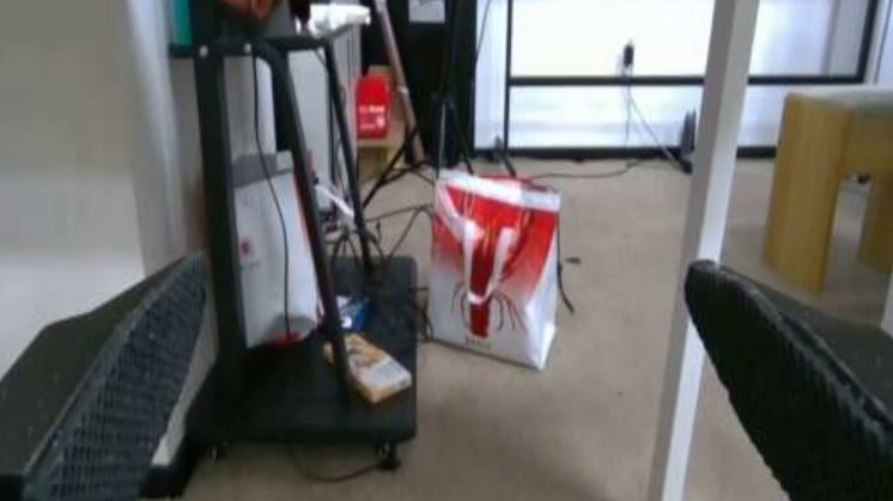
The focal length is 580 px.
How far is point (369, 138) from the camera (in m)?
2.54
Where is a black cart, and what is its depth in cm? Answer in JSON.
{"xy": [309, 415], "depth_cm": 108.5}
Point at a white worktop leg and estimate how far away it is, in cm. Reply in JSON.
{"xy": [705, 200], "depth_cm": 74.7}
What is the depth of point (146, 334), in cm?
9.2
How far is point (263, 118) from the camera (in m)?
1.34
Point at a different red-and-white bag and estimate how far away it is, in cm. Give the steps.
Location: (494, 281)
Opposite edges: (430, 267), (559, 271)
Apparent size = √((559 - 430)² + (271 - 267)²) = 129 px
True size ≈ 30.3 cm
Depth = focal length · true size / apparent size = 580 · 30.3 / 129 = 136.2 cm
